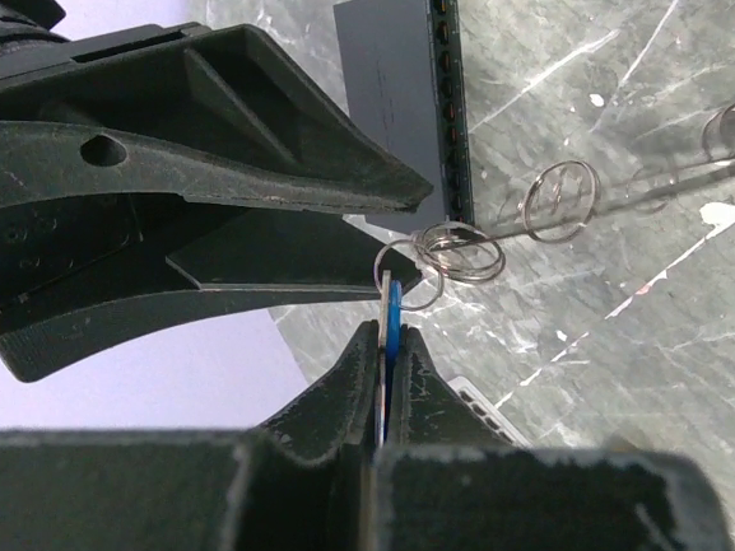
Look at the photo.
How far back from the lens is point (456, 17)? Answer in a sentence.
Measured from the camera, point (456, 17) is 32.0 cm away.

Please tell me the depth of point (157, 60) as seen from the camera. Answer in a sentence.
The estimated depth of point (157, 60) from the camera is 15.5 cm.

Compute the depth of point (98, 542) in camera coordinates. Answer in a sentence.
The estimated depth of point (98, 542) from the camera is 3.2 cm.

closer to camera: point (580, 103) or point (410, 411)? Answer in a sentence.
Between point (580, 103) and point (410, 411), the one more in the foreground is point (410, 411).

